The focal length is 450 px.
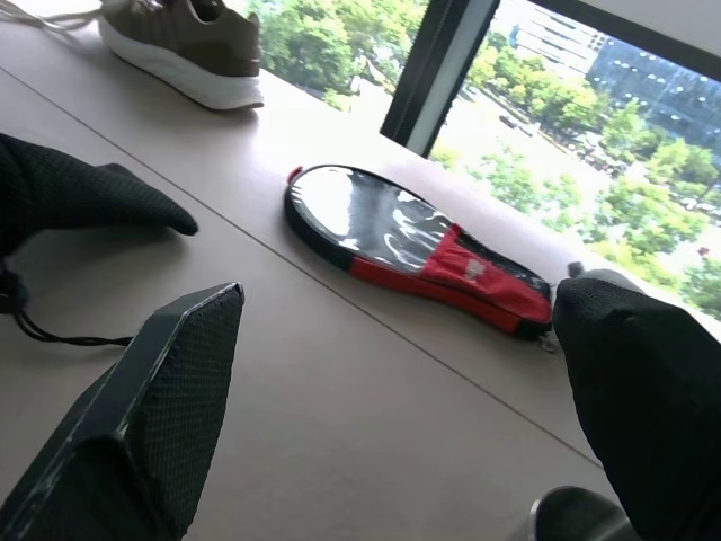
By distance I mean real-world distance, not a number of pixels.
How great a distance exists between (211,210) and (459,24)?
2.184ft

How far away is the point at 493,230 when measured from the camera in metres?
0.550

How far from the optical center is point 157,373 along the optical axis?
6.2 cm

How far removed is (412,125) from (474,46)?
0.620 ft

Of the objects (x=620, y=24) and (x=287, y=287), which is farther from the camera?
(x=620, y=24)

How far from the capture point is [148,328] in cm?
7.2

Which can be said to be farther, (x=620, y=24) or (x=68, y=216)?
(x=620, y=24)

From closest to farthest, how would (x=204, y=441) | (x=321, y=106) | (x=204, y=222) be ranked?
(x=204, y=441) → (x=204, y=222) → (x=321, y=106)

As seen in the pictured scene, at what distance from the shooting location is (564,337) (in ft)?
0.308

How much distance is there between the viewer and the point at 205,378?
0.078 metres

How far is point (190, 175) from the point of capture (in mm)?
401

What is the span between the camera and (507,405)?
1.022 feet

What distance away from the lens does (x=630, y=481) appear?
0.236 feet

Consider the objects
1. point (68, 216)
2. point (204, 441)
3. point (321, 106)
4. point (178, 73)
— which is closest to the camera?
point (204, 441)

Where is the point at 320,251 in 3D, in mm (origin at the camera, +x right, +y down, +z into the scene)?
(-28, -15, 374)

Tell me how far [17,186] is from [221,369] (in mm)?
209

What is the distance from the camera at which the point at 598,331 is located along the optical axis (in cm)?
7.9

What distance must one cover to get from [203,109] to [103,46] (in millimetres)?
173

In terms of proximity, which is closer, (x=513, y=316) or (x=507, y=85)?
(x=513, y=316)

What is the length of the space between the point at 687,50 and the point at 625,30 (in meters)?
0.089

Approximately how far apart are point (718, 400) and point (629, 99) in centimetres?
101.0

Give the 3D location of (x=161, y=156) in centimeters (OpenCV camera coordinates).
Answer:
(-17.8, -10.5, 40.7)

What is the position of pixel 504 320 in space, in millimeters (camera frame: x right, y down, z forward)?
(128, 43, 378)
